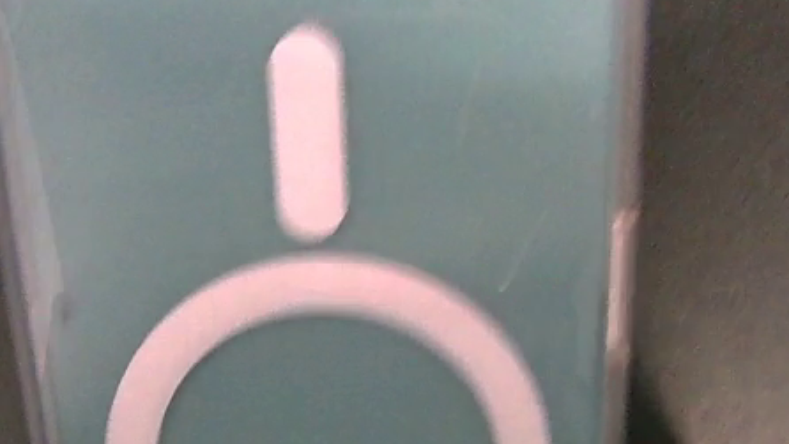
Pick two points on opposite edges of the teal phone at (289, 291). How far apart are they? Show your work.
Physical size ≈ 8.4 cm
Edges: (7, 291), (627, 291)
Size in the image = 627 − 7 = 620 px
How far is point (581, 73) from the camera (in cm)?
7.8
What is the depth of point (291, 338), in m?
0.082
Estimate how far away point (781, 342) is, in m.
0.094
